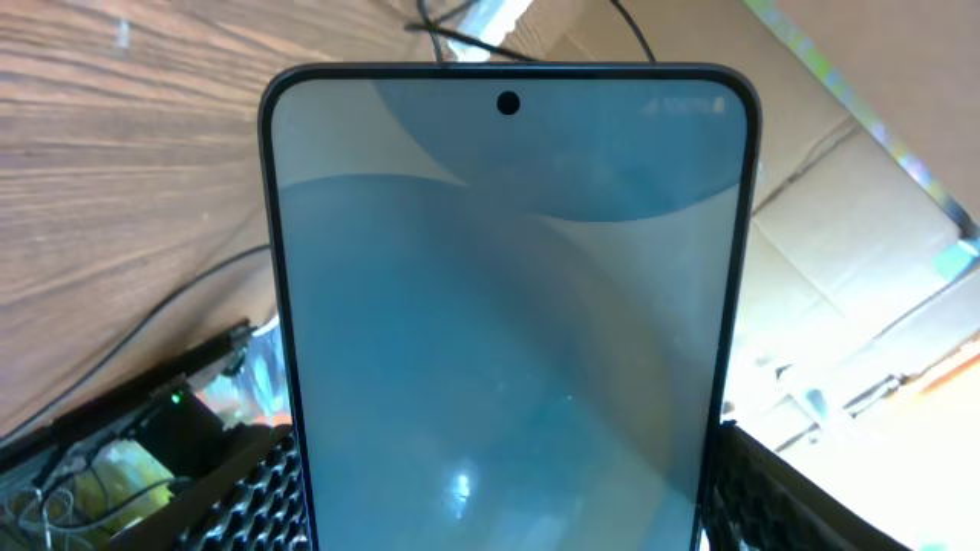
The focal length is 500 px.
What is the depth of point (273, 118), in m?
0.075
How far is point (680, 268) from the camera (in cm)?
8.0
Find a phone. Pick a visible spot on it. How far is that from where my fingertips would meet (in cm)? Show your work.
Where the fingertips would meet: at (486, 452), depth ≈ 9.5 cm
Phone: at (512, 199), depth ≈ 7.8 cm
Ahead = object depth − fingertip depth = 7.8 − 9.5 = -1.7 cm
Right of the fingertips ≈ 0.4 cm
Down from the fingertips ≈ -4.6 cm
Straight-line distance = √(ahead² + right² + down²) = √((-1.7)² + 0.4² + (-4.6)²) = 4.9 cm
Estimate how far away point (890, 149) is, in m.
0.798
